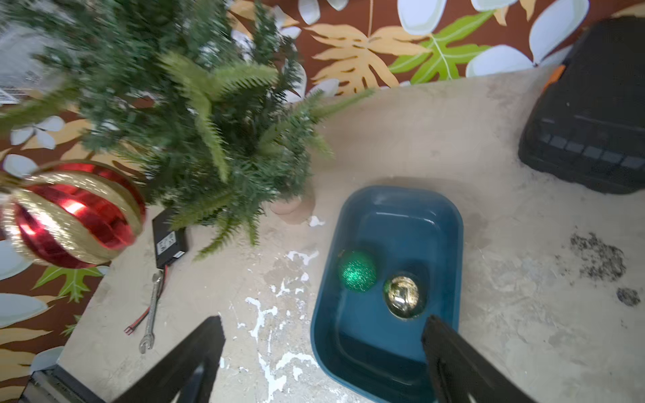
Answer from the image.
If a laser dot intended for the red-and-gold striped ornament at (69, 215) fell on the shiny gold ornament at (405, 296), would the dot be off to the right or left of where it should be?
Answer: Right
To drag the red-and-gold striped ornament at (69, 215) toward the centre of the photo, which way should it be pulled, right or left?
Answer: Right
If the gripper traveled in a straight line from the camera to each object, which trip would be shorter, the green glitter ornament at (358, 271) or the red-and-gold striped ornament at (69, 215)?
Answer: The red-and-gold striped ornament
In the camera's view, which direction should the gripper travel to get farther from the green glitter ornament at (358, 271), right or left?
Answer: Left
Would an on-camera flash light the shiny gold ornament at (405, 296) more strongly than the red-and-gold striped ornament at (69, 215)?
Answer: No
